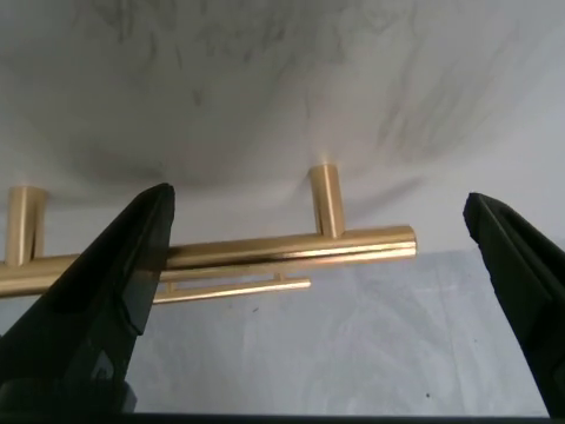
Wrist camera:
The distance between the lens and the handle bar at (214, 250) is 135 mm.
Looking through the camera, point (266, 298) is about 485 mm away.
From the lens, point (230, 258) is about 135 mm away.
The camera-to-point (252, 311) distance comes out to 481 mm.
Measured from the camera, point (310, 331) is 478 mm away.
